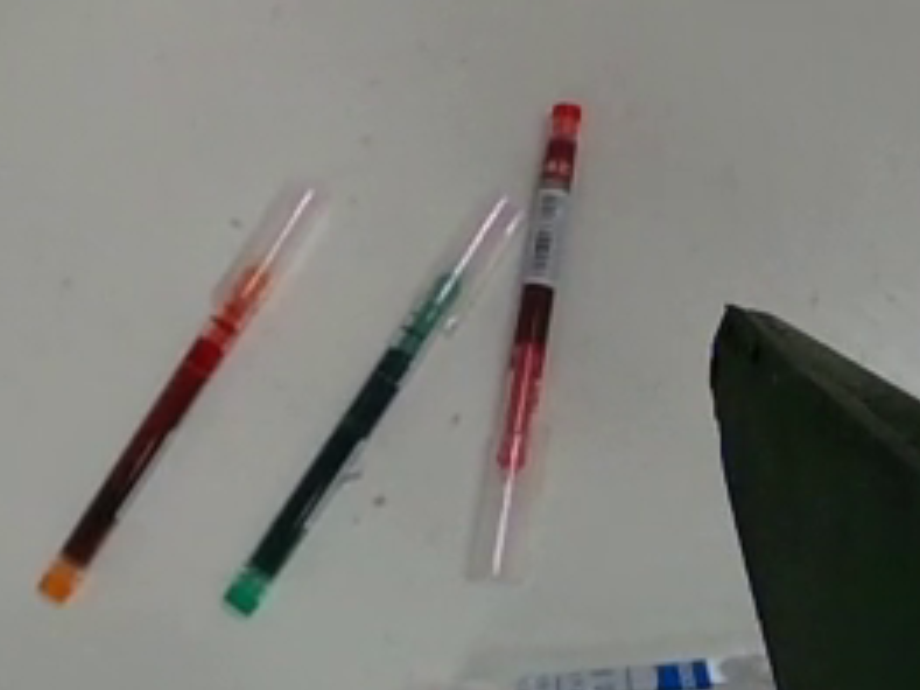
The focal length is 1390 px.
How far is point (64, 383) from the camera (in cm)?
42.3
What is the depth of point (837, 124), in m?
0.41
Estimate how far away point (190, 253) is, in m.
0.43
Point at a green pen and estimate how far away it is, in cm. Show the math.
Pixel: (463, 274)
Edge pixels: (240, 615), (509, 201)
Span in the image = √((509 − 240)² + (615 − 201)²) = 494 px
Real span ≈ 14.2 cm
Depth = focal length × real span / span in the image = 1390 × 14.2 / 494 = 40.0 cm
